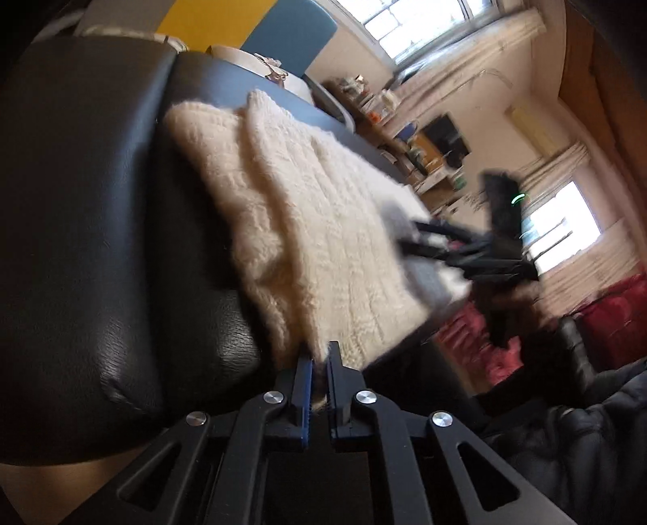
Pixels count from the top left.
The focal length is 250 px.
3D dist point 188,259 to the cream knitted sweater at pixel 307,226 (metres): 0.072
3D dist point 135,131 to point 463,146 (metres): 3.295
3D dist point 284,140 to point 352,76 (metres): 1.824
3D dist point 124,288 to point 271,72 (metres): 1.067
point 463,146 depth estimate (metres): 2.351
